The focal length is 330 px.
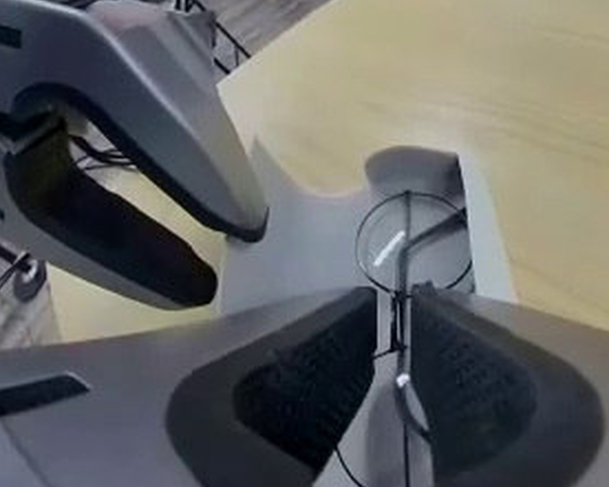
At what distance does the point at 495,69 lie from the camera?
0.188m

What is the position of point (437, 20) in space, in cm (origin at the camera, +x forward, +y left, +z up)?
(23.7, -11.5, 19.6)

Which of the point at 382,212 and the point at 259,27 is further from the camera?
the point at 259,27

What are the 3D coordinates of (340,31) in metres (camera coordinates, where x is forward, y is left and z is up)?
(0.286, -0.028, 0.206)

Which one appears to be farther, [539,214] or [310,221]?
[310,221]

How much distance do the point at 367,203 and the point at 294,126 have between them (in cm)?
9.6

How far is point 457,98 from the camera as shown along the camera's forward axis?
0.191 metres

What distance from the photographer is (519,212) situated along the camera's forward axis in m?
0.147

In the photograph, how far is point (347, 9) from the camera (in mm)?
306

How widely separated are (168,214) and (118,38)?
17.4 cm

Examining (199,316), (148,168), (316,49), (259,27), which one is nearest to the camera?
(148,168)

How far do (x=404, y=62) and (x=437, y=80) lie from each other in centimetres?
3.9

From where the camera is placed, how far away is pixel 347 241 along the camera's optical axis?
0.601 ft

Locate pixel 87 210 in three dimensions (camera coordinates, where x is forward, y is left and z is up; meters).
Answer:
(0.137, 0.091, 0.008)

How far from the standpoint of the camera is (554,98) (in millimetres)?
159

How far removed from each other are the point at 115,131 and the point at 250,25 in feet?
8.689

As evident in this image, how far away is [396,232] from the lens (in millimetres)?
172

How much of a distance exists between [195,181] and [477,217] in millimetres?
128

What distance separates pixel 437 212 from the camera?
165 mm

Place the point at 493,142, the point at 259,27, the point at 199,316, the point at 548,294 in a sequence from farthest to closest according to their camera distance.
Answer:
the point at 259,27 > the point at 199,316 > the point at 493,142 > the point at 548,294

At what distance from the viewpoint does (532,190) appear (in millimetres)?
147

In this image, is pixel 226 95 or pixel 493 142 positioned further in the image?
pixel 226 95

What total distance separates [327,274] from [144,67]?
126 millimetres
